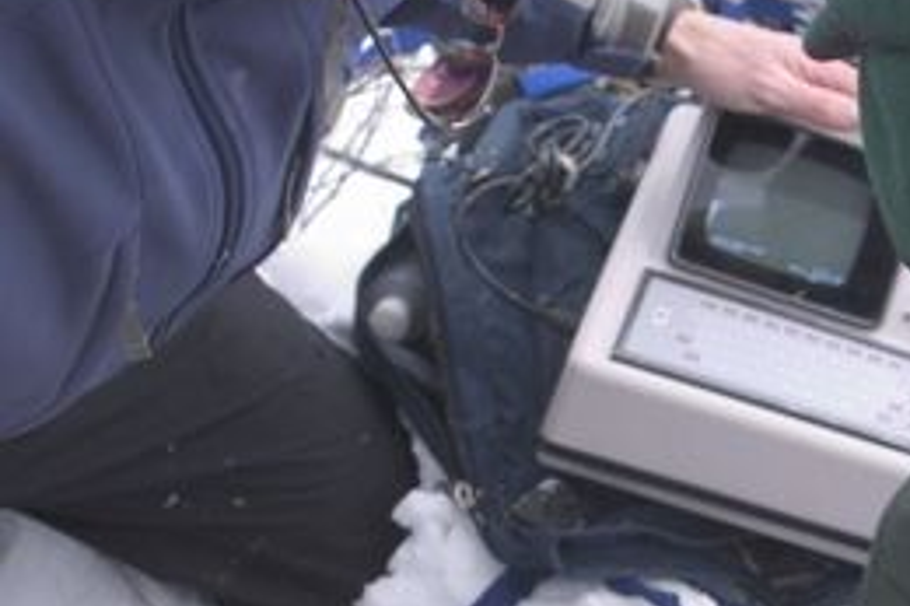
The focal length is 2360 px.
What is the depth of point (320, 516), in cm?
128.1
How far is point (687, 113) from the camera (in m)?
1.342
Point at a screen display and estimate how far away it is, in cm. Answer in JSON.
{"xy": [789, 218], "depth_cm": 130.6}
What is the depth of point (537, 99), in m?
1.396
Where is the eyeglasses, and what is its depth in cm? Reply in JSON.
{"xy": [453, 61], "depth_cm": 136.0}
